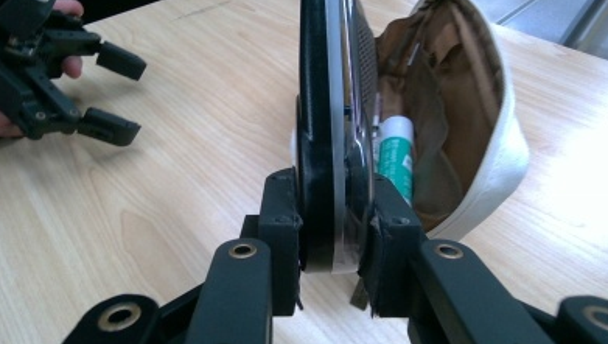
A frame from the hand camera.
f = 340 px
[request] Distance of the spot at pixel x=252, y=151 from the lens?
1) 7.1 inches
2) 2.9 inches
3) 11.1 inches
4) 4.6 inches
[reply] 3
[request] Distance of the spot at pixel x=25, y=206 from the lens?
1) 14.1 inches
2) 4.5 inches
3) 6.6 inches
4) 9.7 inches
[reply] 4
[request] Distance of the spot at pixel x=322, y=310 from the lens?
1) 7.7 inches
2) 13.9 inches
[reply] 1
